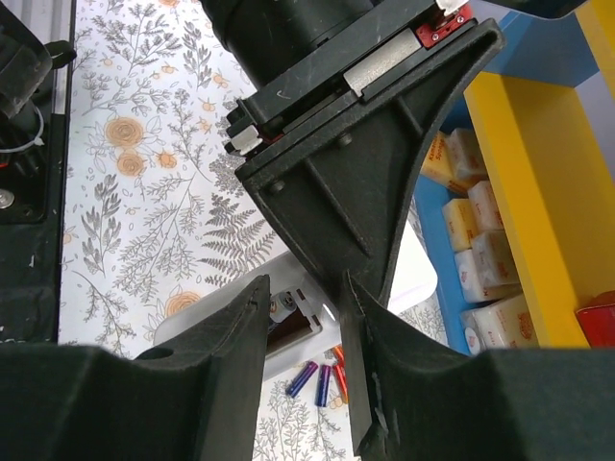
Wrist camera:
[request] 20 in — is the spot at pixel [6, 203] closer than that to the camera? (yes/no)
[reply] Yes
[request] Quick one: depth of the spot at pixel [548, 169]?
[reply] About 441 mm
